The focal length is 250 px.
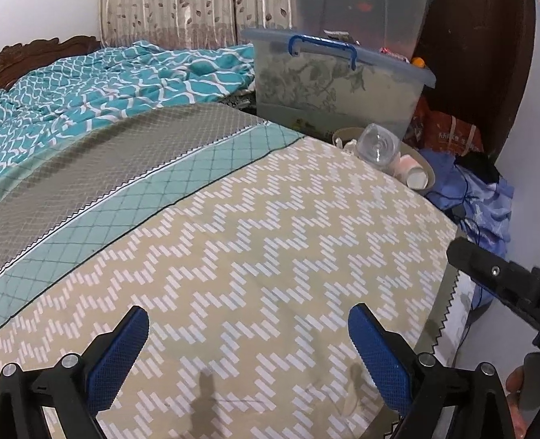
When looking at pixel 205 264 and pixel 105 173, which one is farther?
pixel 105 173

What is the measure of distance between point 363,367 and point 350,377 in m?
0.014

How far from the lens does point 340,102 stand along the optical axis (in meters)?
0.523

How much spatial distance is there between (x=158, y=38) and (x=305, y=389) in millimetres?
2015

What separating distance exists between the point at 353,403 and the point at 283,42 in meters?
0.621

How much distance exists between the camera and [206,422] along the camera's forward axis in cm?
12.0

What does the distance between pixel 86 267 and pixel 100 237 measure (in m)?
0.040

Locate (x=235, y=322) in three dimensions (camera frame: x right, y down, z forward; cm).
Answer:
(-2.6, 7.7, 17.7)

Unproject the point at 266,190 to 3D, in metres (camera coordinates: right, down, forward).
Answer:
(-0.004, -0.035, 0.297)

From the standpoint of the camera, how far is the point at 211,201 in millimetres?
276

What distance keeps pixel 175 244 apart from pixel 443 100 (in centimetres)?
145.3

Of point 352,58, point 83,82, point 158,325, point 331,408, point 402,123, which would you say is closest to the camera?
point 331,408

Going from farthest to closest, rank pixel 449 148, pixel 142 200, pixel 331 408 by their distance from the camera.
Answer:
pixel 449 148
pixel 142 200
pixel 331 408

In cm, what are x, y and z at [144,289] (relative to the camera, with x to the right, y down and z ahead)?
(-10.6, 5.9, 18.7)

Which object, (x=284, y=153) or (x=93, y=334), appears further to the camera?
(x=284, y=153)

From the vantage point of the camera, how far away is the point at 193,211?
262 millimetres

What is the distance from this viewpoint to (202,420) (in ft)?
0.394

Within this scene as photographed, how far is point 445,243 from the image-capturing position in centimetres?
26.1

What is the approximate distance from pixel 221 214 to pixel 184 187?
0.235 feet

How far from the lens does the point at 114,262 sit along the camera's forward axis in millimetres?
204

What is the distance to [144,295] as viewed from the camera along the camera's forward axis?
183 mm

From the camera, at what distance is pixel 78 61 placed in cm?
122.6

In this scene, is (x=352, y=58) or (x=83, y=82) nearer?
(x=352, y=58)
